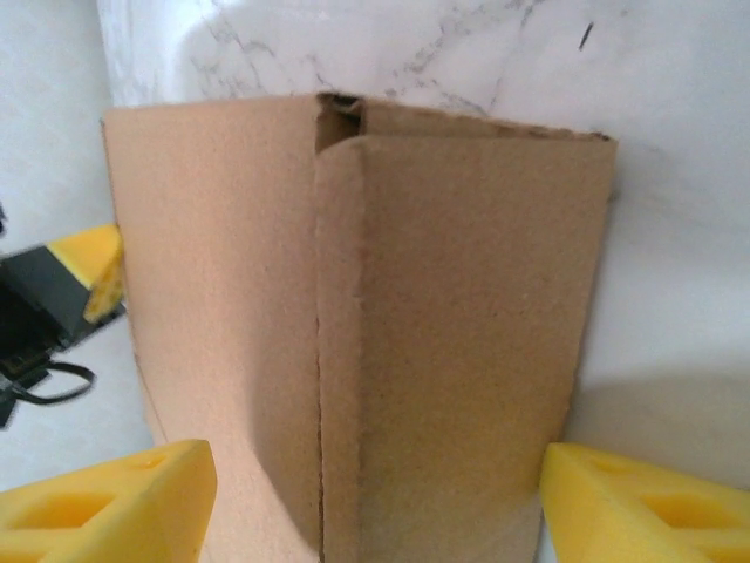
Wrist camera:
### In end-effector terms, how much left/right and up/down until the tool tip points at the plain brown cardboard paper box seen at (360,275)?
Left by 0.2 centimeters, then up by 5.0 centimeters

